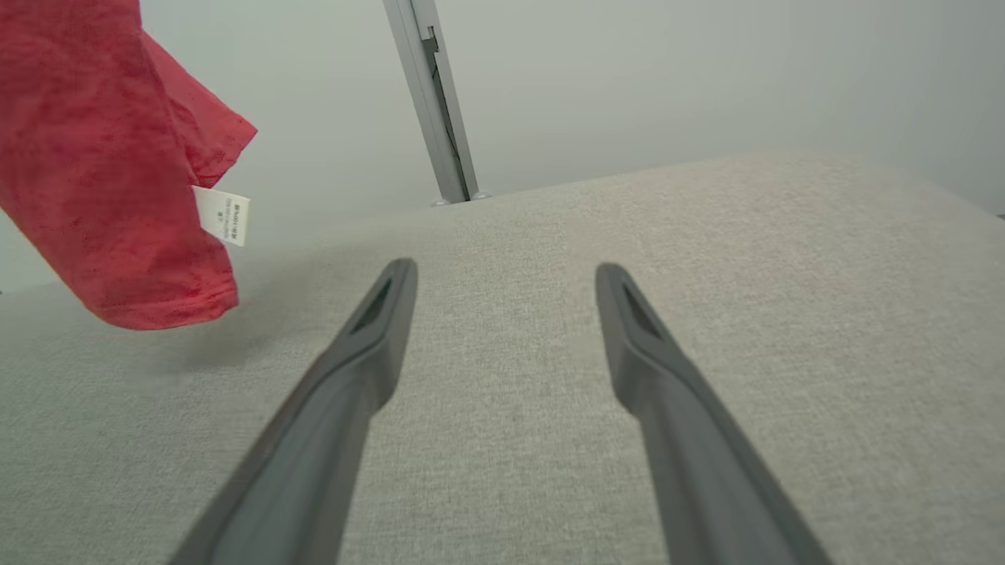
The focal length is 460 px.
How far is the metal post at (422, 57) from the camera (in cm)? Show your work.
Real span ~ 6.5 cm
Opposite edges: (402, 63), (446, 51)
Span in pixels = sqrt((446 - 402)**2 + (63 - 51)**2) = 46 px
Depth = focal length * real span / span in pixels = 460 * 6.5 / 46 = 65.0 cm
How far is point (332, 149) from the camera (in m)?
0.717
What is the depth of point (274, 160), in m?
0.727
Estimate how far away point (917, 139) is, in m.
0.681
